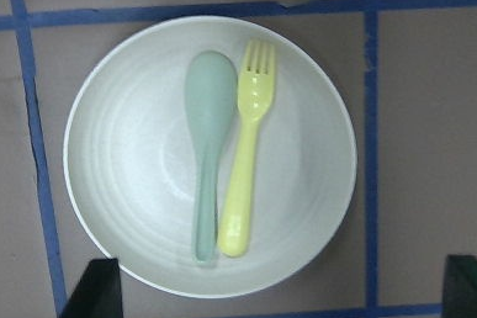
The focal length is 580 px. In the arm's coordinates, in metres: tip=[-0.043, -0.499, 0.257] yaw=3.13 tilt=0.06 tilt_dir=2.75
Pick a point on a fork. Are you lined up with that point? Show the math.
Fork: pixel (259, 65)
Going straight down, the gripper lands at: (243, 106)
Error right in the image ≈ 0.012 m
Error up in the image ≈ 0.028 m
Image right, in the arm's axes = (cos(yaw), sin(yaw)) = (cos(3.13), sin(3.13)) = (-1.000, 0.012)
Image up, in the arm's axes = (-sin(yaw), cos(yaw)) = (-0.012, -1.000)
Move = error right × image right + error up × image up = 0.012 × (-1.000, 0.012) + 0.028 × (-0.012, -1.000) = (-0.012, -0.028) m
Target = tip + move = (-0.043, -0.499) + (-0.012, -0.028) = (-0.055, -0.527) m
Distance to move = √((-0.012)² + (-0.028)²) = 0.030 m
Lined up (within 0.02 m)? 0.030 ≥ 0.02, so no
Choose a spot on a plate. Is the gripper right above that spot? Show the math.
Plate: pixel (127, 146)
Going straight down, the gripper lands at: (243, 106)
Error right in the image ≈ -0.084 m
Error up in the image ≈ -0.028 m
Image right, in the arm's axes = (cos(yaw), sin(yaw)) = (cos(3.13), sin(3.13)) = (-1.000, 0.012)
Image up, in the arm's axes = (-sin(yaw), cos(yaw)) = (-0.012, -1.000)
Move = error right × image right + error up × image up = -0.084 × (-1.000, 0.012) + (-0.028) × (-0.012, -1.000) = (0.084, 0.027) m
Target = tip + move = (-0.043, -0.499) + (0.084, 0.027) = (0.041, -0.472) m
Distance to move = √(0.084² + 0.027²) = 0.088 m
Lined up (within 0.02 m)? 0.088 ≥ 0.02, so no
